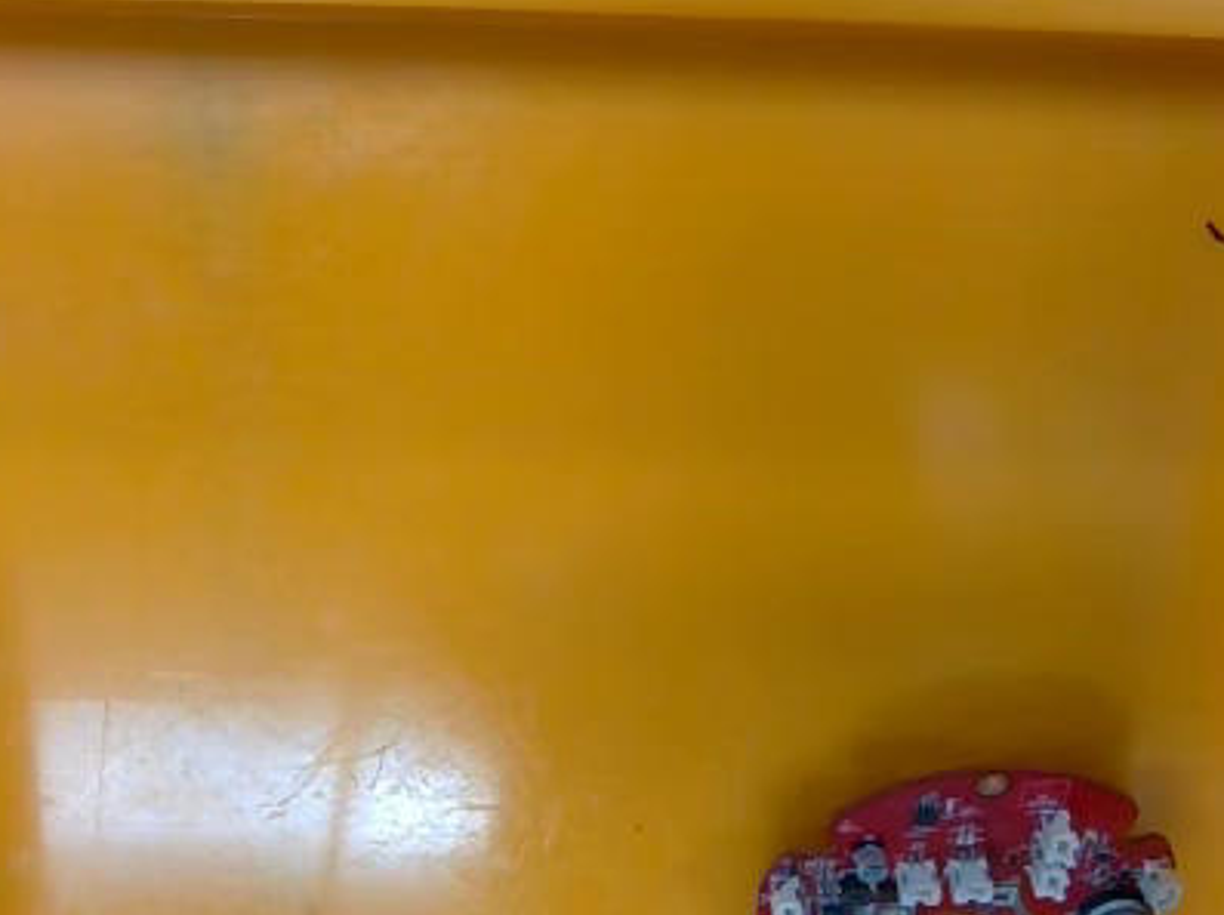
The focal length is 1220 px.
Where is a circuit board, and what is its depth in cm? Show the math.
Location: (1009, 876)
Endpoints: (759, 890), (1175, 873)
Apparent size = √((1175 - 759)² + (890 - 873)²) = 416 px
Physical size ≈ 9.0 cm
Depth = focal length · physical size / apparent size = 1220 · 9.0 / 416 = 26.4 cm
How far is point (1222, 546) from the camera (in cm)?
24.5
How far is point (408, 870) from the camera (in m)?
0.265
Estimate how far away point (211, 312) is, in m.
0.218
